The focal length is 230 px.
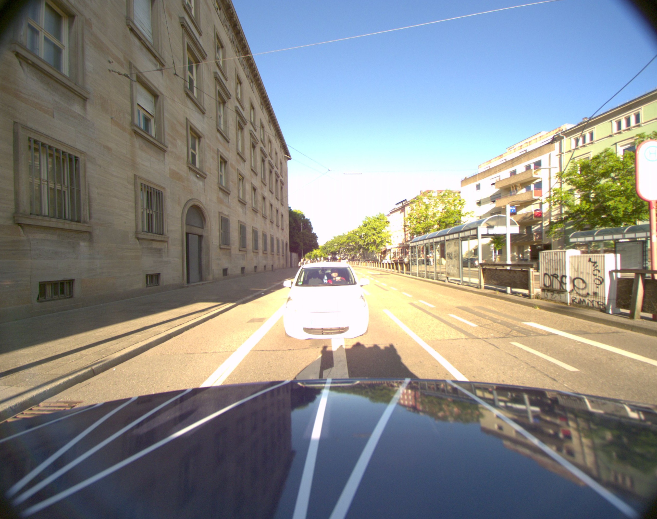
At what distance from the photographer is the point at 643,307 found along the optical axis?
455cm

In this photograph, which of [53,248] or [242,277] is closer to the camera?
[53,248]

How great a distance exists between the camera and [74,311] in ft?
22.0

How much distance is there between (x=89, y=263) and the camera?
23.5 feet

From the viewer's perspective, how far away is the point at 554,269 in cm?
633

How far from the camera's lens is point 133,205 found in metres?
8.87

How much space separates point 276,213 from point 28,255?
1063 inches

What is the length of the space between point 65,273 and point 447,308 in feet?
36.6

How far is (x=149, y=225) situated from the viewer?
10243 mm

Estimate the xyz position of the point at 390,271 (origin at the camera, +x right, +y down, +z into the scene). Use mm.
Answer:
(6658, 1285, 25034)

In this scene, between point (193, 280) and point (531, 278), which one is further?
point (193, 280)

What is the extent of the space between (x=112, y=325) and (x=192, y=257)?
296 inches

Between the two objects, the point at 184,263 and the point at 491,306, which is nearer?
the point at 491,306

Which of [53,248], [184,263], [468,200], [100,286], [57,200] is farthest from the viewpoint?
[468,200]

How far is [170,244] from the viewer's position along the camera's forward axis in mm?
10852

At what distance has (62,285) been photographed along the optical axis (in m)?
6.49

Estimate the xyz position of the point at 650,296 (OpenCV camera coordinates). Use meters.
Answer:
(6.31, 0.72, 4.52)

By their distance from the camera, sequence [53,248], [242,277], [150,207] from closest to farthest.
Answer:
[53,248] < [150,207] < [242,277]

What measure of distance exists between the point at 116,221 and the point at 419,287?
527 inches

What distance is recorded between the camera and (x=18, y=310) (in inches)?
218

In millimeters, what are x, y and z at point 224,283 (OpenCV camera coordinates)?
(-6895, 1580, 15438)

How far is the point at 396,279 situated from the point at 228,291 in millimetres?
11184

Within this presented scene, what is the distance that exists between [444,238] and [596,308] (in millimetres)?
7362
